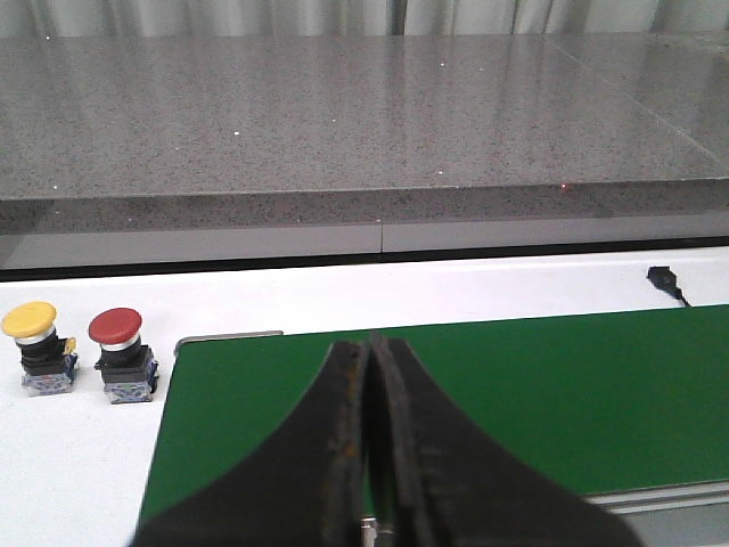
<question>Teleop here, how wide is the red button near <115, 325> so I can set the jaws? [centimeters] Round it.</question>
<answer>4 centimeters</answer>
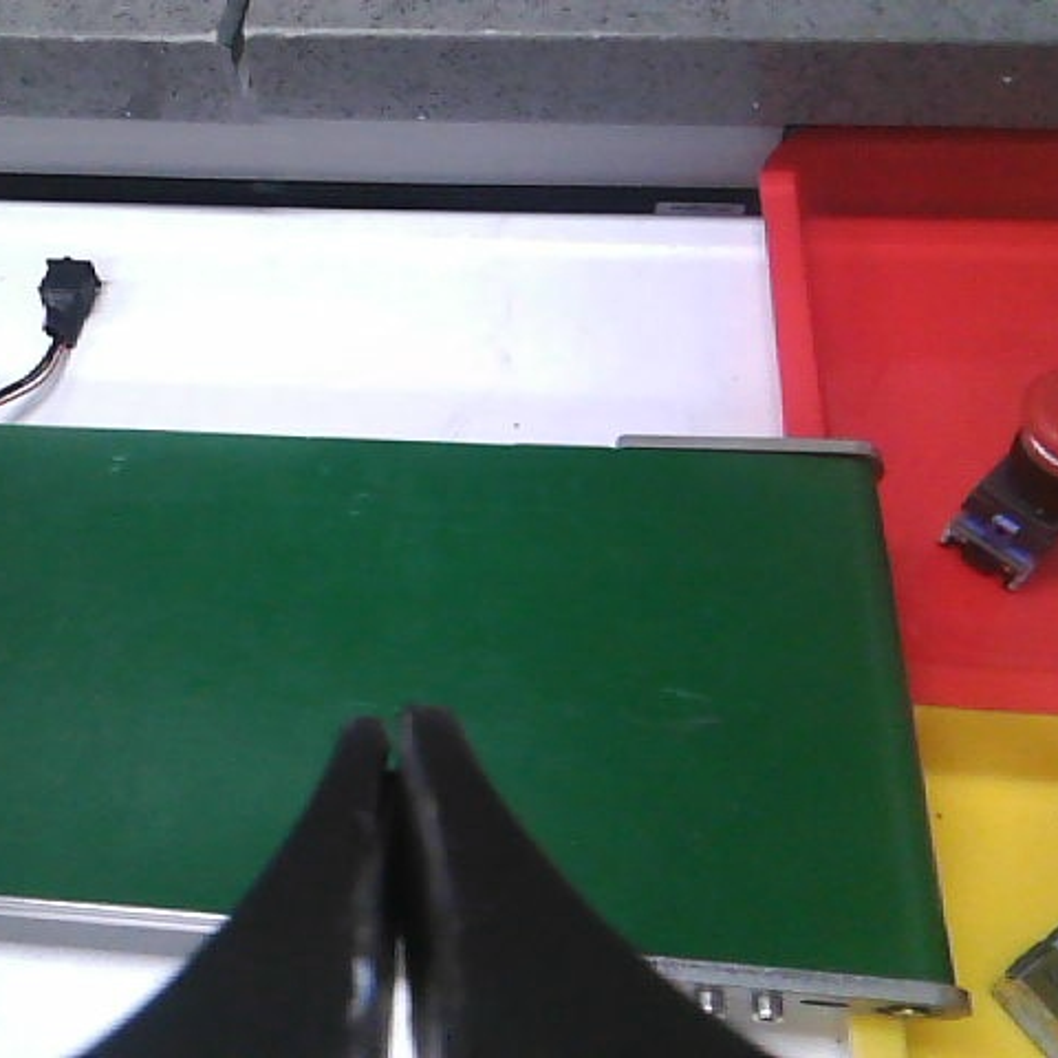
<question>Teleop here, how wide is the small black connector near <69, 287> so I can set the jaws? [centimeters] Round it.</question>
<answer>2 centimeters</answer>
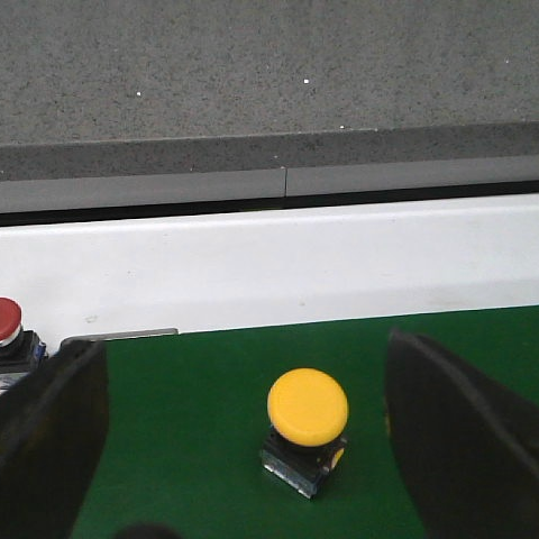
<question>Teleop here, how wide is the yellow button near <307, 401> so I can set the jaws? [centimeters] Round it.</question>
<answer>4 centimeters</answer>
